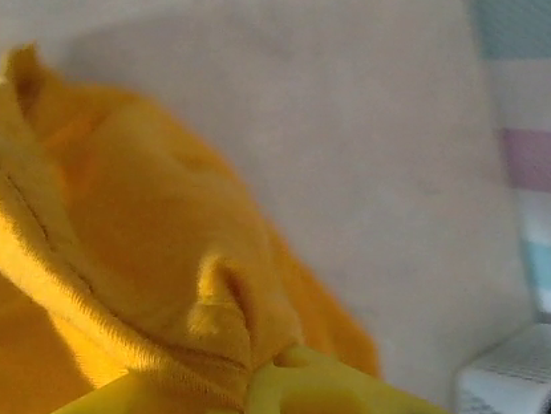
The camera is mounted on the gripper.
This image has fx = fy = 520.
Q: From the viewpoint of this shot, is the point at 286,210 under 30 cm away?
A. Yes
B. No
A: B
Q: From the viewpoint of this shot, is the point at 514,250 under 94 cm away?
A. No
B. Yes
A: B
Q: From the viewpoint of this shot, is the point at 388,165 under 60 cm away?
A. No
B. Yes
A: B
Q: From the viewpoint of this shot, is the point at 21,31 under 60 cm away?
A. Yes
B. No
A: A
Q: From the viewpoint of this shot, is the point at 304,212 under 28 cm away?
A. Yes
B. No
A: B
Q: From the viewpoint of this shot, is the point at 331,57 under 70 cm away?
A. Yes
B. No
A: A
